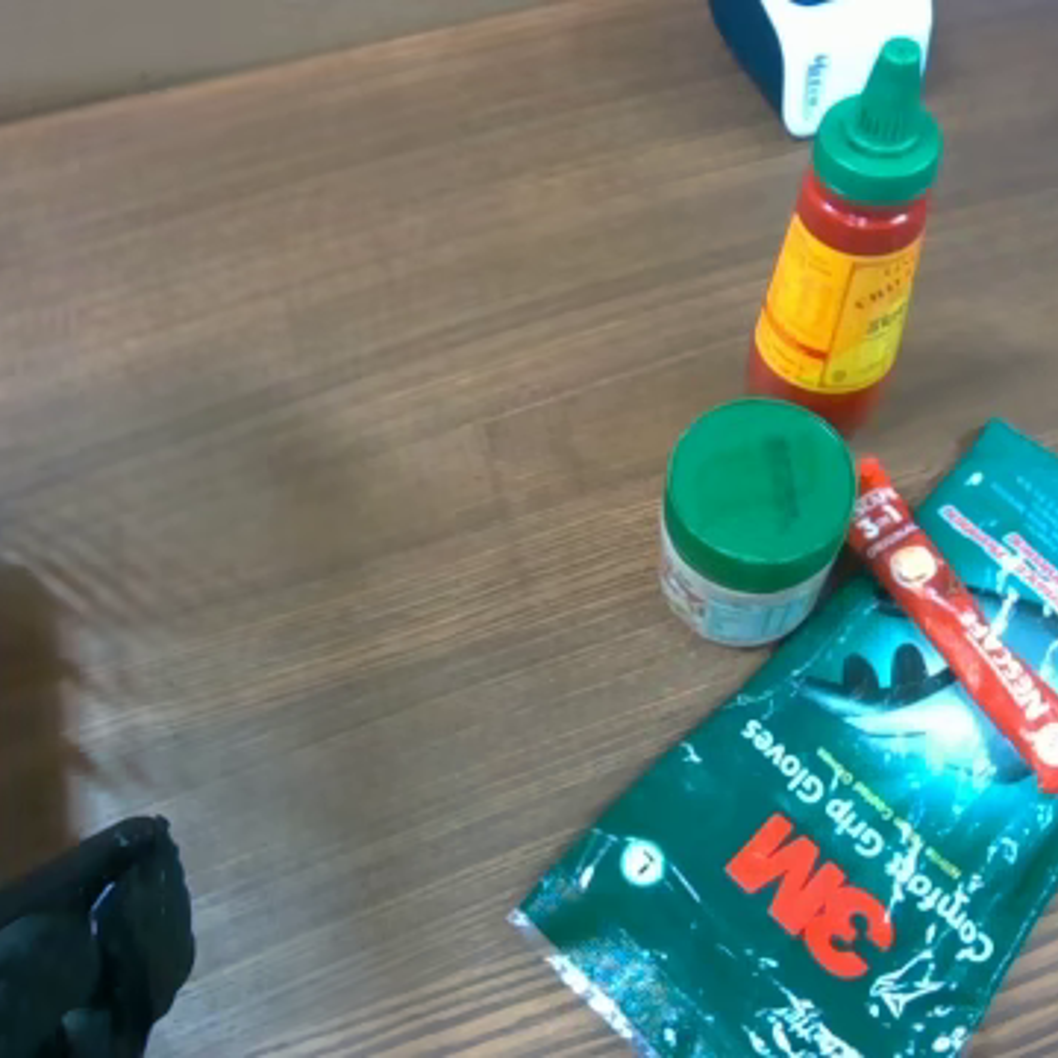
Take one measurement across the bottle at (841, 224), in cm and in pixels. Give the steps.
Actual size ≈ 4.4 cm
Opposite edges: (798, 211), (919, 249)
Size in the image = √((919 - 798)² + (249 - 211)²) = 127 px
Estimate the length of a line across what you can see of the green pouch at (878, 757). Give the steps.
Actual size ≈ 13.0 cm
Opposite edges: (774, 654), (1040, 916)
Size in the image = √((1040 - 774)² + (916 - 654)²) = 373 px
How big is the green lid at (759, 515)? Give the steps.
Actual size ≈ 6.8 cm
Opposite edges: (759, 401), (759, 592)
Size in the image = 592 - 401 = 191 px
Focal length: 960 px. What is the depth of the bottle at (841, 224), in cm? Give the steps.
Depth = focal length · actual size / size in the image = 960 · 4.4 / 127 = 33.3 cm
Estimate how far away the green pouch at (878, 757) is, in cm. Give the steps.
Depth = focal length · actual size / size in the image = 960 · 13.0 / 373 = 33.5 cm
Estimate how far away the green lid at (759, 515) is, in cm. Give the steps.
Depth = focal length · actual size / size in the image = 960 · 6.8 / 191 = 34.2 cm
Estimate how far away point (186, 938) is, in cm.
9.7
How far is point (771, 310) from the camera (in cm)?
37.5
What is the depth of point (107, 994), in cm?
8.3
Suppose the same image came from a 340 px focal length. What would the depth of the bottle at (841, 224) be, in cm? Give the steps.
Depth = focal length · actual size / size in the image = 340 · 4.4 / 127 = 11.8 cm
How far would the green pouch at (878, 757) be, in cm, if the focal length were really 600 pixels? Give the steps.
Depth = focal length · actual size / size in the image = 600 · 13.0 / 373 = 20.9 cm
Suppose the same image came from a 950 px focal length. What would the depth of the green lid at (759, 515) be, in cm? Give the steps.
Depth = focal length · actual size / size in the image = 950 · 6.8 / 191 = 33.8 cm
